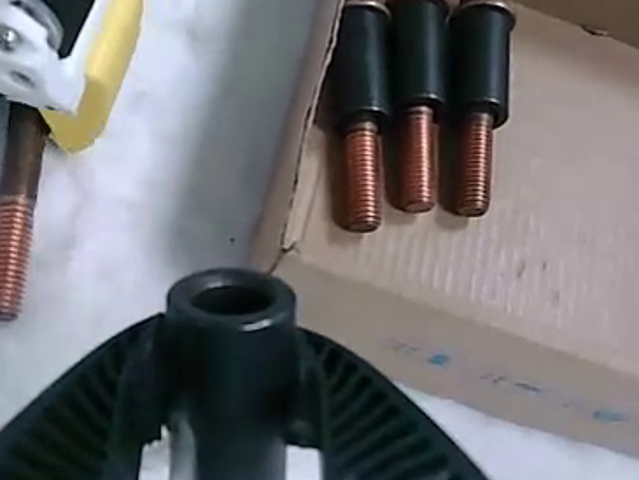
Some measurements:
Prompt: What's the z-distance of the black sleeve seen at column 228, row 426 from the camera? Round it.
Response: The depth is 0.12 metres.

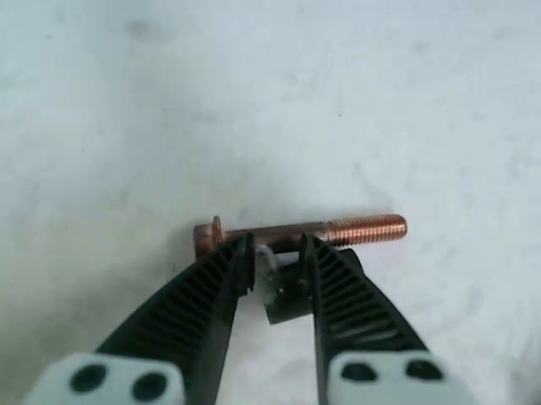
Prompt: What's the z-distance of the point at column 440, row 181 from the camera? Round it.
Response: The depth is 0.14 metres.

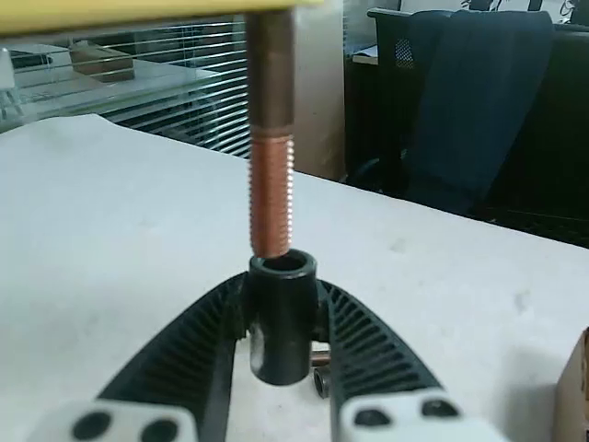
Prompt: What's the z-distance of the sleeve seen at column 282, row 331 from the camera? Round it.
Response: The depth is 0.12 metres.

